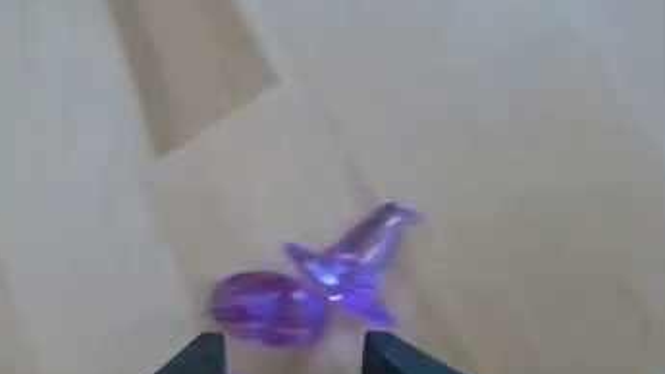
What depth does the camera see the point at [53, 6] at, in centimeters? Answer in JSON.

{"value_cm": 15.0}

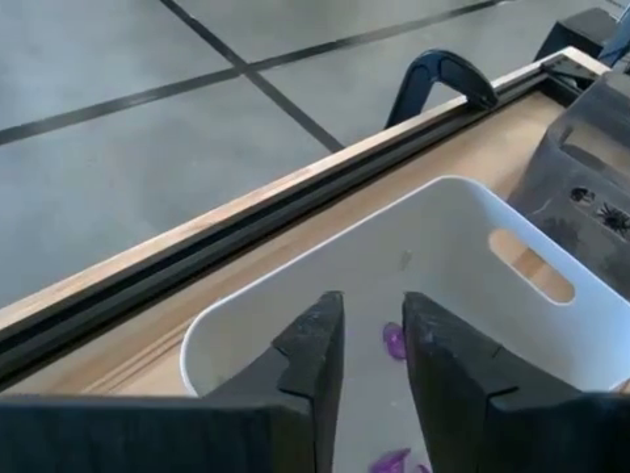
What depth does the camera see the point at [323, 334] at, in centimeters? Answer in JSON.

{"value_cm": 7.9}

